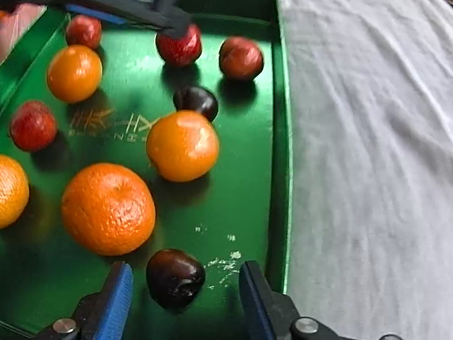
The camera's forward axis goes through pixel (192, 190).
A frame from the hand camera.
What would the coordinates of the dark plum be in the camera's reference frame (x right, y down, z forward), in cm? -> (-0.4, 3.8, 12.4)
